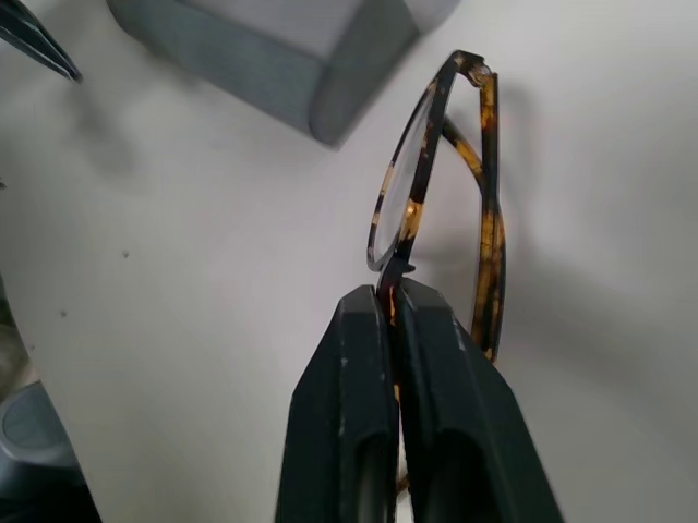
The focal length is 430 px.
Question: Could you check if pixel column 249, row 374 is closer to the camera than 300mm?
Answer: yes

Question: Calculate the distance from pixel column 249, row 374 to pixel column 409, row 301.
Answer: ~84mm

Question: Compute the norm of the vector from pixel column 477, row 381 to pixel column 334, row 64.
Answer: ~125mm

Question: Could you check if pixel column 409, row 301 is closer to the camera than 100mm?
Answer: yes

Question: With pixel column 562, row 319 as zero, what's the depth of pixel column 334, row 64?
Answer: Something like 38mm.

